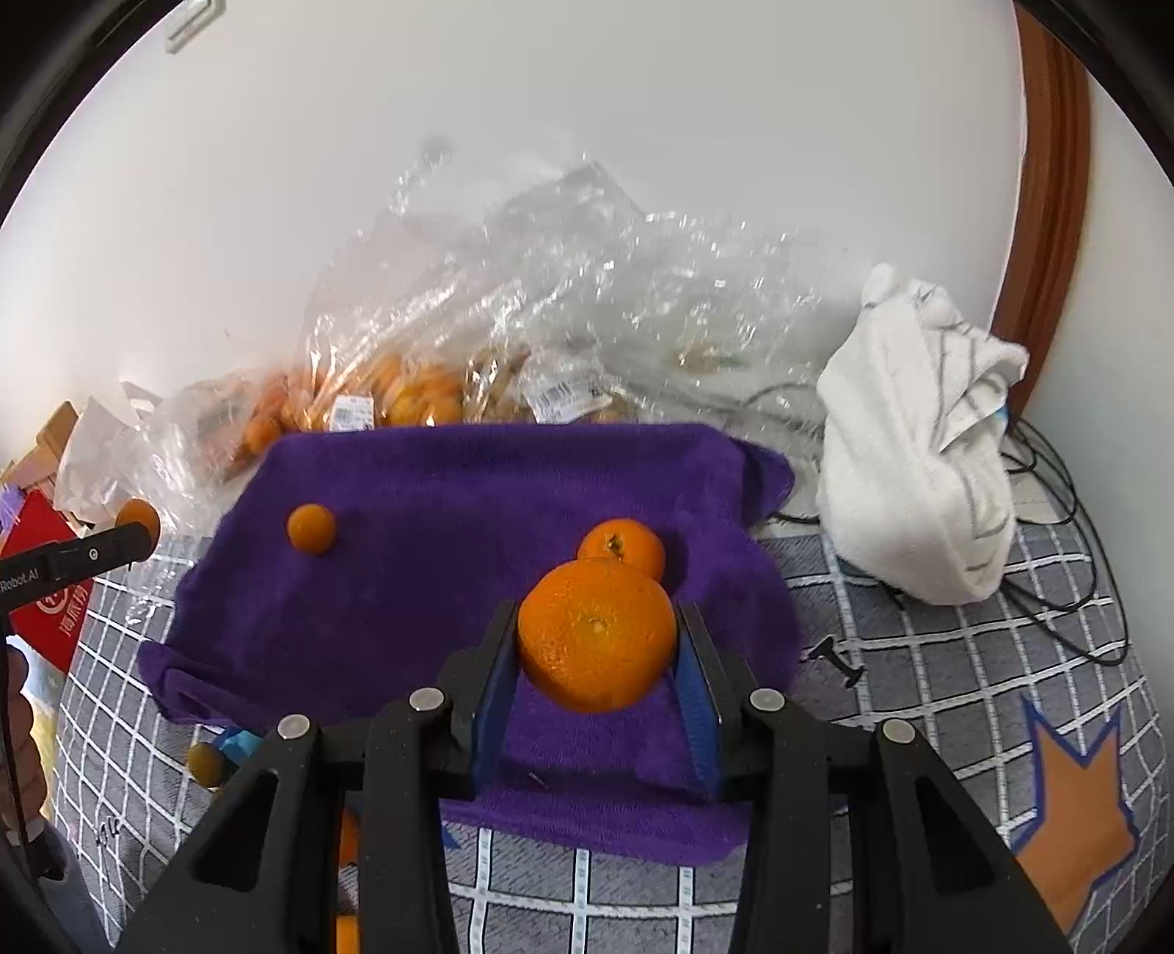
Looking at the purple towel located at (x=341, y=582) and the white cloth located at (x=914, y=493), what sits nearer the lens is the white cloth.
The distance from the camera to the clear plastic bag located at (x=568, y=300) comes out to 306 millimetres.
